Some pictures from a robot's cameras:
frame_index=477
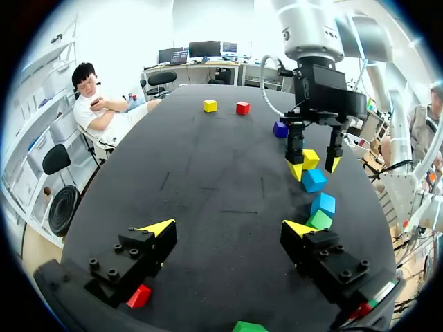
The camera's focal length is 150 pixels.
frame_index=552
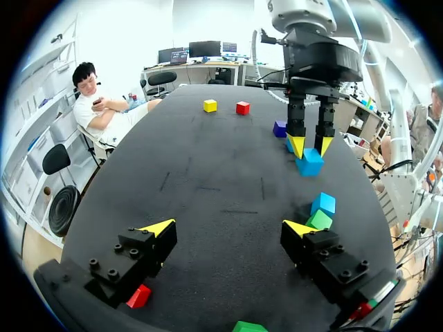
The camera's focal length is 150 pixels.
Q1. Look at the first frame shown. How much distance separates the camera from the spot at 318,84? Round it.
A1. Roughly 13 cm.

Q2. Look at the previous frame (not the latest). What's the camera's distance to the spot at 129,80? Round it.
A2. Roughly 163 cm.

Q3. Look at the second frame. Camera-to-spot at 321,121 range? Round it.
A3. Roughly 17 cm.

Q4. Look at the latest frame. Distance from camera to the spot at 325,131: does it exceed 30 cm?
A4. No.

